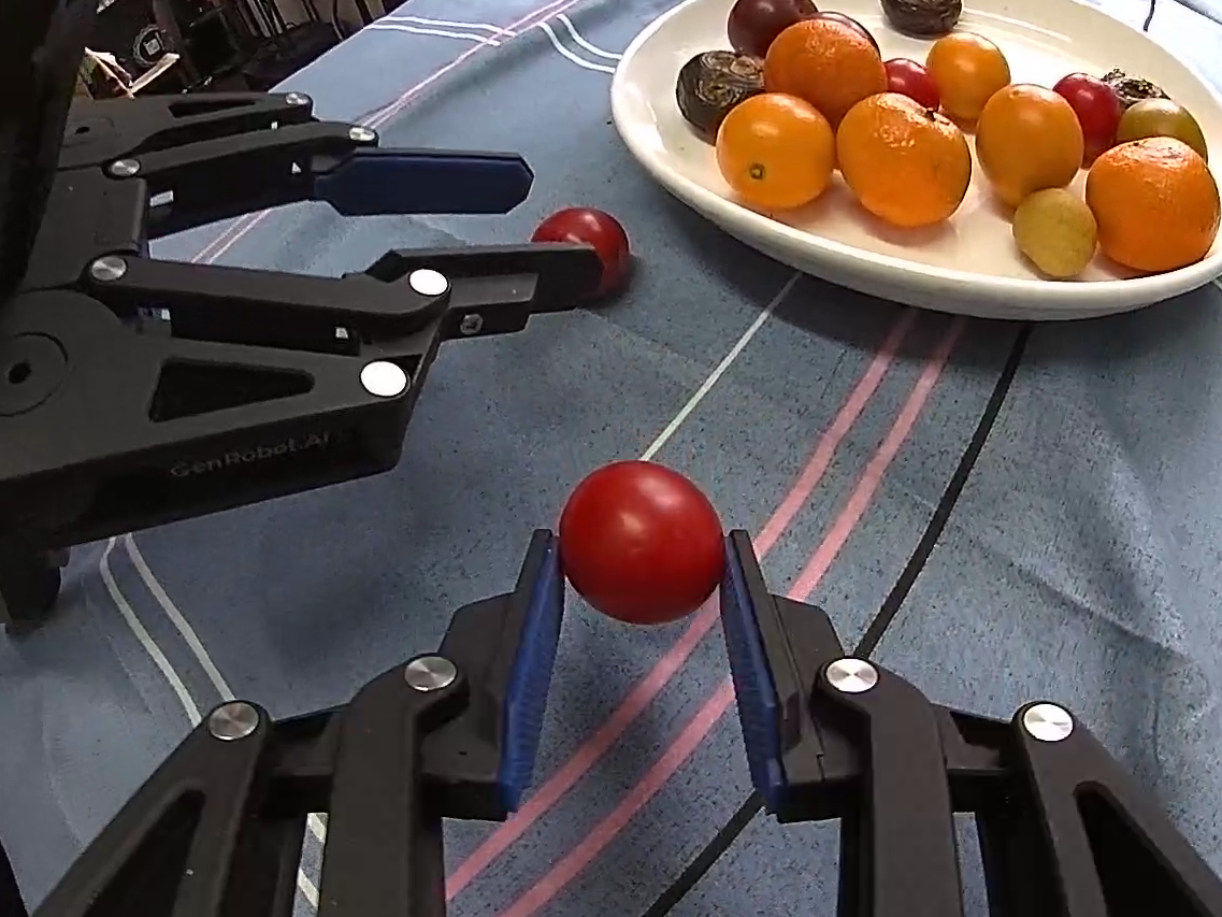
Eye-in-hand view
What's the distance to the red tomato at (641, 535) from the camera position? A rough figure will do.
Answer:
About 4 inches.
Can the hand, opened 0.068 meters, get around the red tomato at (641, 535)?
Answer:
Yes.
